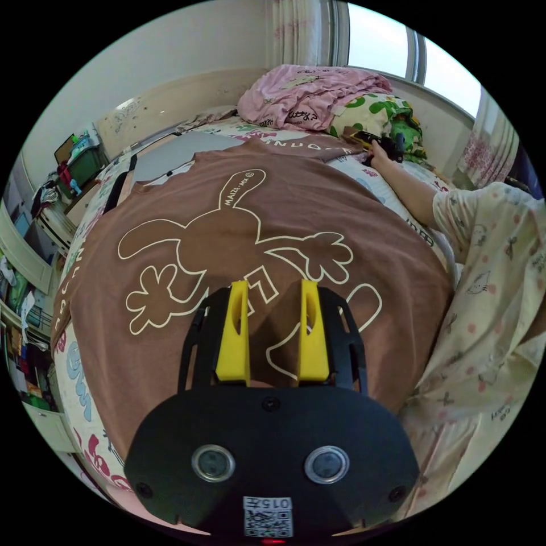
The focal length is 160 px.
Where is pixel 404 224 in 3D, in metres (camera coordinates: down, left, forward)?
(-0.129, -0.310, 0.293)

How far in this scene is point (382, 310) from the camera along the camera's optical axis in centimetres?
21.0

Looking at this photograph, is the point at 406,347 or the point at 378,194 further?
the point at 378,194

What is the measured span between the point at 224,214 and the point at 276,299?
0.213 meters

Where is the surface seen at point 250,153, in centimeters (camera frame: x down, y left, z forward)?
(-44.5, 8.8, 45.9)

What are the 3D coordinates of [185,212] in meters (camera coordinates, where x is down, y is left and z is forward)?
(-0.154, 0.209, 0.320)

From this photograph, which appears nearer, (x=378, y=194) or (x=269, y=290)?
(x=269, y=290)

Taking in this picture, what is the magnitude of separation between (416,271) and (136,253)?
23.12 inches

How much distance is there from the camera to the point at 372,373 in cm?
17.0

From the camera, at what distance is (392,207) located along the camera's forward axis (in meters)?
0.354

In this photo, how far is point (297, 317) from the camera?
0.212m

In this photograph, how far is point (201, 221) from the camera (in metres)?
0.302

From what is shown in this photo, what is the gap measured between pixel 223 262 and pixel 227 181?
0.886 ft

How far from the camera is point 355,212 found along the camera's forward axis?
0.999 feet

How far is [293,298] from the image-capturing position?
0.224 m

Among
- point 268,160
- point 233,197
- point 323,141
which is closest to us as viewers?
point 233,197

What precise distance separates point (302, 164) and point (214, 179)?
0.873 ft

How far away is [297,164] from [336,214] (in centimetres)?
25.1

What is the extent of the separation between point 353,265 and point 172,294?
11.94 inches

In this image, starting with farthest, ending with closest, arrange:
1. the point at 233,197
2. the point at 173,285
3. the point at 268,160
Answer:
the point at 268,160 → the point at 233,197 → the point at 173,285

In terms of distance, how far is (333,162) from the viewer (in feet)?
1.529

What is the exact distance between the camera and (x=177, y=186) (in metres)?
0.387

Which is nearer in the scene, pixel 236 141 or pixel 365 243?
pixel 365 243
